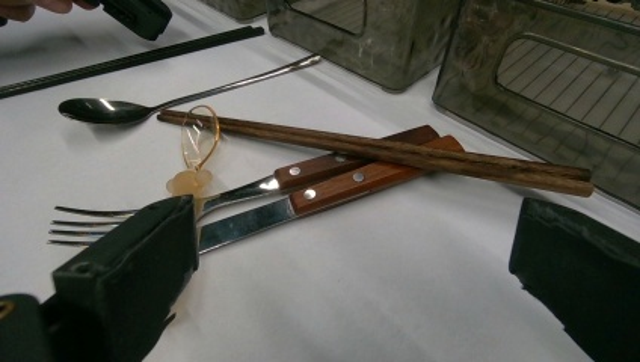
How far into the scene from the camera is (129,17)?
26.3 cm

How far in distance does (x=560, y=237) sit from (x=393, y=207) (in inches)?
4.00

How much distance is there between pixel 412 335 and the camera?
0.129 m

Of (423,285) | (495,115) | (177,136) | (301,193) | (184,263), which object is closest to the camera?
(184,263)

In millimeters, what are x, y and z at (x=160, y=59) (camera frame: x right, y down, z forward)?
(-136, -104, 279)

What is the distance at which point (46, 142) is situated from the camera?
0.215 meters

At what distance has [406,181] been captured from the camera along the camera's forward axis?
0.180m

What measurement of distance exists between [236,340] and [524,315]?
0.383ft

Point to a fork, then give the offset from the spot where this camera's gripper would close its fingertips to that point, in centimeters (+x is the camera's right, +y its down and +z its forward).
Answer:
[227,198], offset (-5.8, 0.3, 6.2)

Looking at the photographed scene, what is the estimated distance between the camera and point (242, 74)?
0.842 ft

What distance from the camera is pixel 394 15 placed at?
19.8 cm

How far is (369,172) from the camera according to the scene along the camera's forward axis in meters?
0.170

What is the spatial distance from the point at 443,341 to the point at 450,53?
154 mm

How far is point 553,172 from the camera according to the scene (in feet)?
0.496

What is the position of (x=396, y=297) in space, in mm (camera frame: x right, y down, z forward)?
(32, 50, 139)

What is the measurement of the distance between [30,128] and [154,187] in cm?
12.1

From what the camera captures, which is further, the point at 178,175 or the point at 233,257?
the point at 178,175

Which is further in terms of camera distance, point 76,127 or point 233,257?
point 76,127

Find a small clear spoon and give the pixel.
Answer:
[195, 154]

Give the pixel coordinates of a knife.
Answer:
[317,198]
